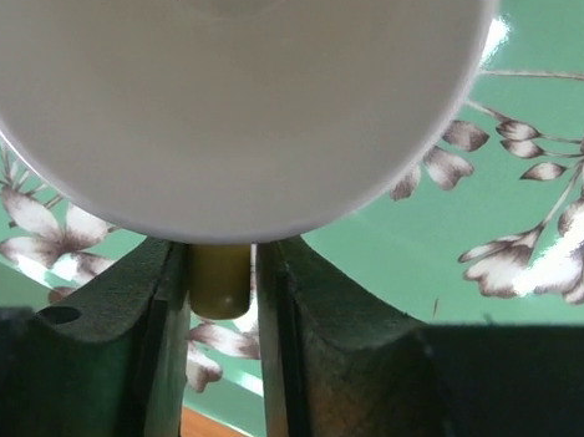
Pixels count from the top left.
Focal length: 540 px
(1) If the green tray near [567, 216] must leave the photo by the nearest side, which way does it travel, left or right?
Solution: right
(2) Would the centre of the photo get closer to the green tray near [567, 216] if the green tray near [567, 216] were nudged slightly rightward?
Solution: no
